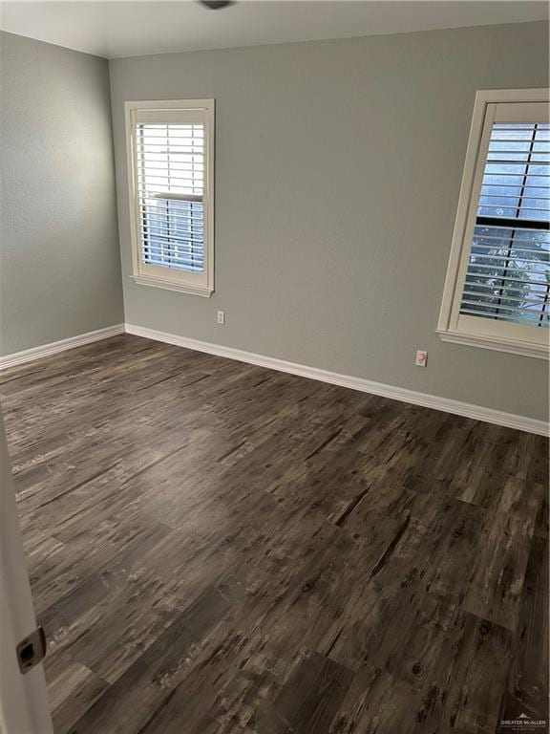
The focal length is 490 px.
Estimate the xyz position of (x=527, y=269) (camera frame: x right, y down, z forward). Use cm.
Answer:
(161, -62, 314)

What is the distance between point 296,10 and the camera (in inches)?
114

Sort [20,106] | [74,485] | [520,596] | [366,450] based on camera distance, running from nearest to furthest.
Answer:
[520,596]
[74,485]
[366,450]
[20,106]

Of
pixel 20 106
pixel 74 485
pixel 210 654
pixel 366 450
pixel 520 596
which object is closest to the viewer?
pixel 210 654

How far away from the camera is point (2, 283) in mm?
3947

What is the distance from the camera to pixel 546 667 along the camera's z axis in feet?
5.68

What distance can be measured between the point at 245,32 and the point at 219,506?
3102 mm

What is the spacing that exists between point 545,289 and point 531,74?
1.26 m

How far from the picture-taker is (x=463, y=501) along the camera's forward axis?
264 cm

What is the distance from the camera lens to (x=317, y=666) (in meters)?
1.69

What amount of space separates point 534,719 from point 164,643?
4.06 ft

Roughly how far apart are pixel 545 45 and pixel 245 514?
121 inches

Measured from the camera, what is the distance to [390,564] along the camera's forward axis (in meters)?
2.17

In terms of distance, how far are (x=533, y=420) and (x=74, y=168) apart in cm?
420

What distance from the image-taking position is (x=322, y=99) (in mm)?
3525

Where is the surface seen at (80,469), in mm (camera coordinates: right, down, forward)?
(-1085, 573, 2746)

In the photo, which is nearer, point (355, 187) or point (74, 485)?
point (74, 485)

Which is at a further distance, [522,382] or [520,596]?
[522,382]

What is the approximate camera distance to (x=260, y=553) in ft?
7.18

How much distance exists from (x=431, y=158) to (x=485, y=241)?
664mm

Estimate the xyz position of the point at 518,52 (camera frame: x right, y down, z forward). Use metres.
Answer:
(1.42, -1.84, 2.88)

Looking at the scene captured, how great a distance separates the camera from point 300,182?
377 cm
